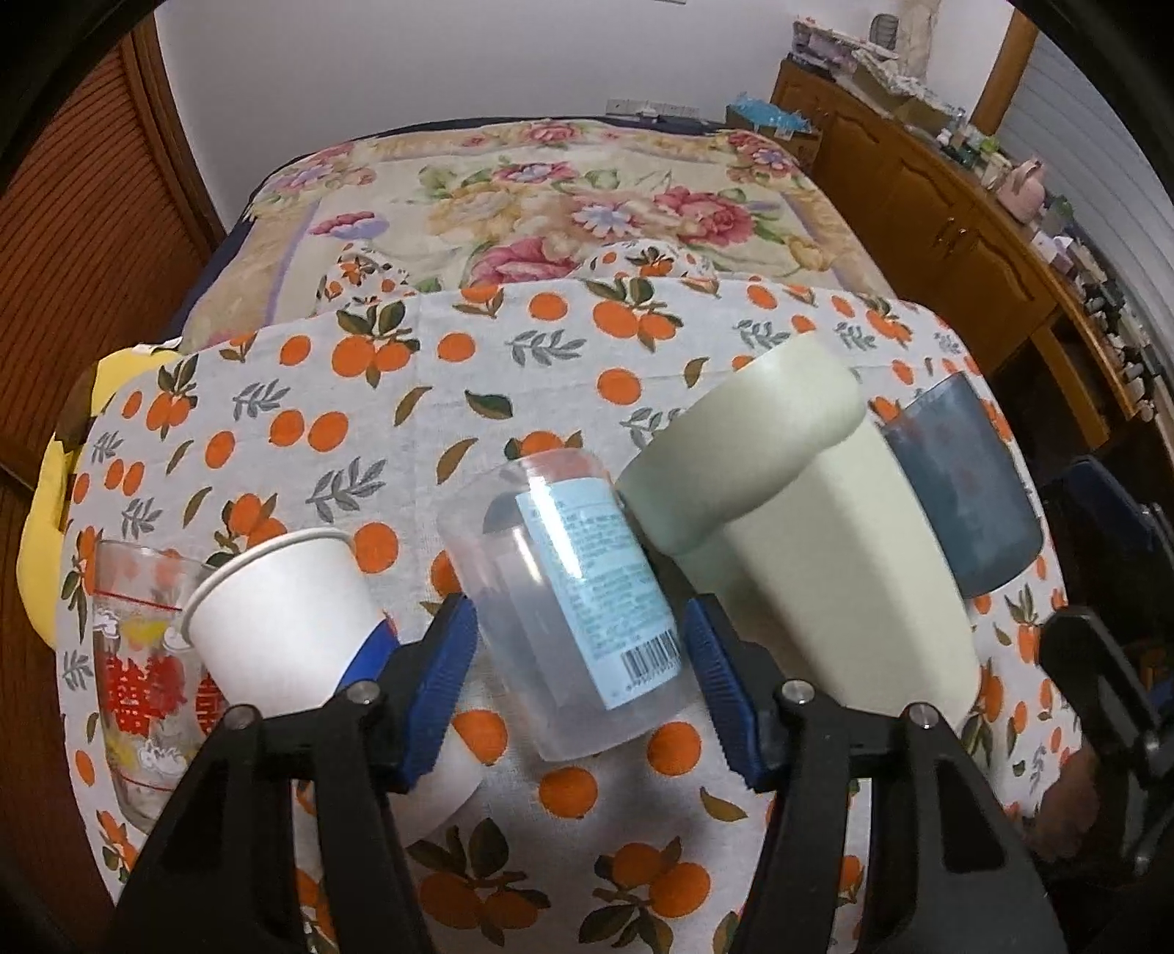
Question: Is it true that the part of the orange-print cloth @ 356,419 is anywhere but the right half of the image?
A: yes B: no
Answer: A

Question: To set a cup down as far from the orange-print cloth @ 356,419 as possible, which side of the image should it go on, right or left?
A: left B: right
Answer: B

